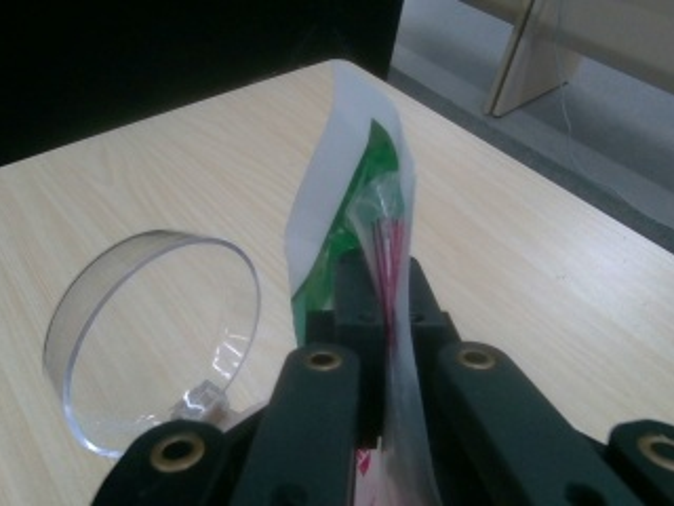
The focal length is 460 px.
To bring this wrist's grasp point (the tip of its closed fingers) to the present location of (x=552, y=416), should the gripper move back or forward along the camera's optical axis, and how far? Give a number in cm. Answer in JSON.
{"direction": "back", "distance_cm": 5.4}

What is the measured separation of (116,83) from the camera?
73.0cm

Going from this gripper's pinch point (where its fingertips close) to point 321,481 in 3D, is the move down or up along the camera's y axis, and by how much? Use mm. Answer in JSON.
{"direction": "down", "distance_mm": 18}

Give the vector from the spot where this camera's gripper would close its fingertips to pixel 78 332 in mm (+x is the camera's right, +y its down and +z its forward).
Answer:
(-76, 15, 8)

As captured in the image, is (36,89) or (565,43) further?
(565,43)

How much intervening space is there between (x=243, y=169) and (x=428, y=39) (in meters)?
2.025

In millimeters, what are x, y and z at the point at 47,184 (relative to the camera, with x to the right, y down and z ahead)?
(-261, -62, 404)

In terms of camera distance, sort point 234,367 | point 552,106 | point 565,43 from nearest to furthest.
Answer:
point 234,367, point 565,43, point 552,106

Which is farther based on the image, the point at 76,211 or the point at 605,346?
the point at 76,211

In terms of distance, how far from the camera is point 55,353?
12.7 cm

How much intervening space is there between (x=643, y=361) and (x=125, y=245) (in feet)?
1.194

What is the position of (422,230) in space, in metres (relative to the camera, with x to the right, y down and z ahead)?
(0.076, -0.020, 0.410)

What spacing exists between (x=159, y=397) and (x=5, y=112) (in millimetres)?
577

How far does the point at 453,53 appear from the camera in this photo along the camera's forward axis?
208.1 cm

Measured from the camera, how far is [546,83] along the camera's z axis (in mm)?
1834

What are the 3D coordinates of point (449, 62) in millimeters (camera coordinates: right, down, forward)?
(496, -843, 2028)

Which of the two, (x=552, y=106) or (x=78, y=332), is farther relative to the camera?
(x=552, y=106)

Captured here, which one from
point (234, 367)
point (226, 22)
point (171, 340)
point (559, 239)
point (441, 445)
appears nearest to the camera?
point (441, 445)

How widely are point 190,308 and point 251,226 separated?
0.309ft

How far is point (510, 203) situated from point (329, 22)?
791mm

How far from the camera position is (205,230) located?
1.266 feet

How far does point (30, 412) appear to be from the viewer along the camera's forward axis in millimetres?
275

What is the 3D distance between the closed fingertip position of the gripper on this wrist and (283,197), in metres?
0.321

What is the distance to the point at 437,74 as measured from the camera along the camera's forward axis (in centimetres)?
194.7

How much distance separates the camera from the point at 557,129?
1.744 metres

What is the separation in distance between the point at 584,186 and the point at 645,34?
460 mm

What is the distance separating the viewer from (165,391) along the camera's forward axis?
11.47 inches
